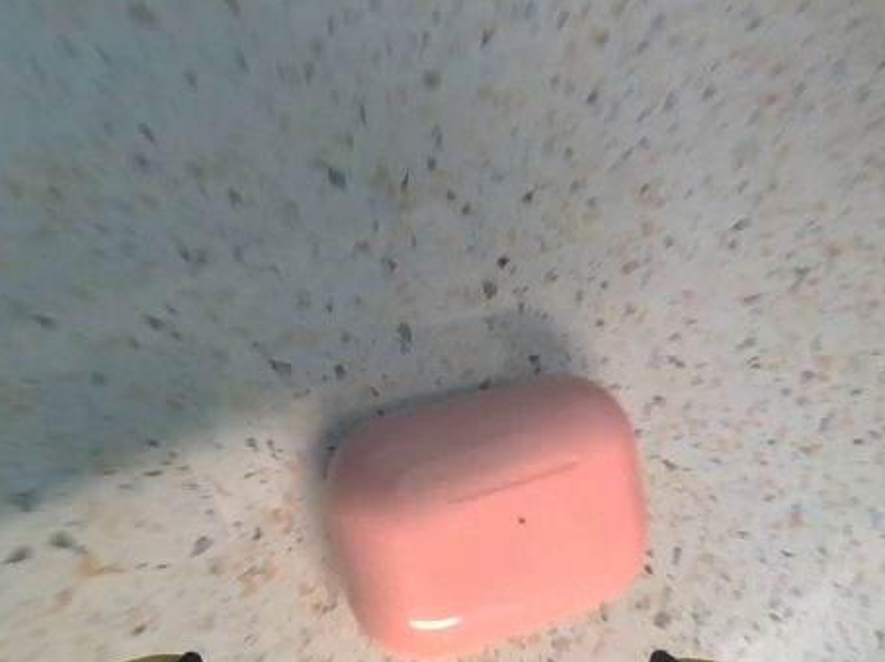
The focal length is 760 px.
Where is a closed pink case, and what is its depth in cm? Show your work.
Pixel: (483, 512)
Edges: (336, 568), (638, 456)
Size in pixels = √((638 − 336)² + (568 − 456)²) = 322 px
Actual size ≈ 5.9 cm
Distance = focal length × actual size ÷ size in pixels = 760 × 5.9 ÷ 322 = 13.9 cm
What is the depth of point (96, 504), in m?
0.128
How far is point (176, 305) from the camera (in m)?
0.132
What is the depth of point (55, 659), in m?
0.126
